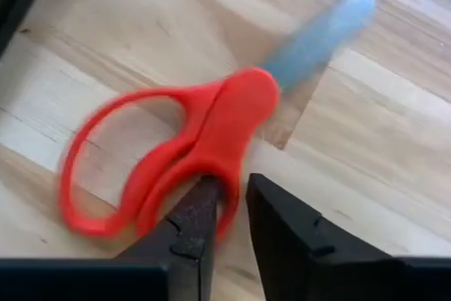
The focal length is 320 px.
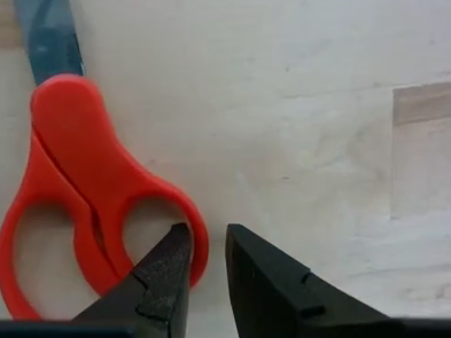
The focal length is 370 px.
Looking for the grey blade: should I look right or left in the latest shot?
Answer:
left
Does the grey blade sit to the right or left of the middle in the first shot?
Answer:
right
